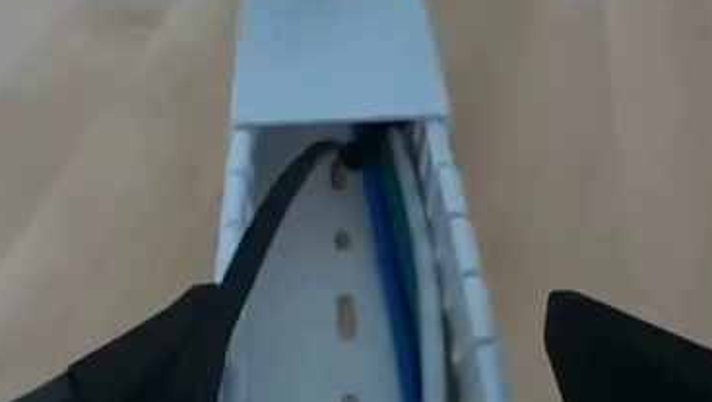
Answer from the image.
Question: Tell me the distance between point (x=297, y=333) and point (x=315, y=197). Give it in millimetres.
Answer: 45

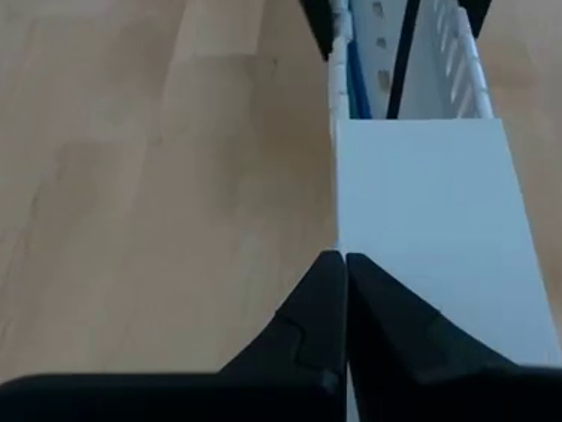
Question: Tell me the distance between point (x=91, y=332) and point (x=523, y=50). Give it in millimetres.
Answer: 226

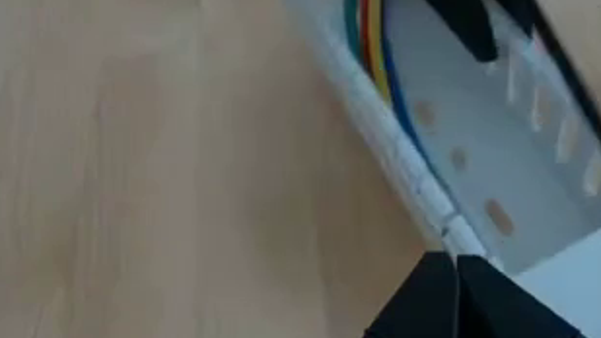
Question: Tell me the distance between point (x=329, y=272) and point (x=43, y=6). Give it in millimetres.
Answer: 207

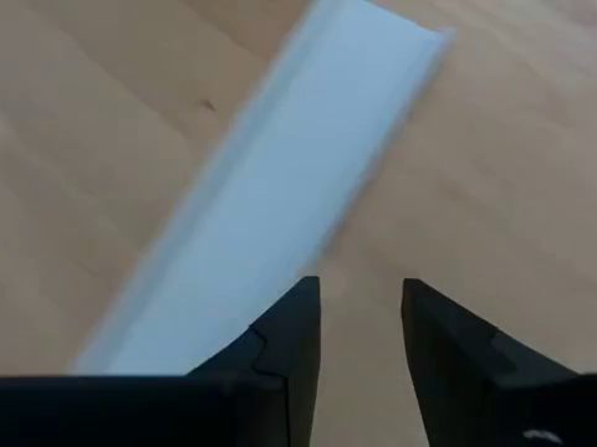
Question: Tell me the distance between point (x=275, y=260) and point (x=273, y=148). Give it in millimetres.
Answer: 44

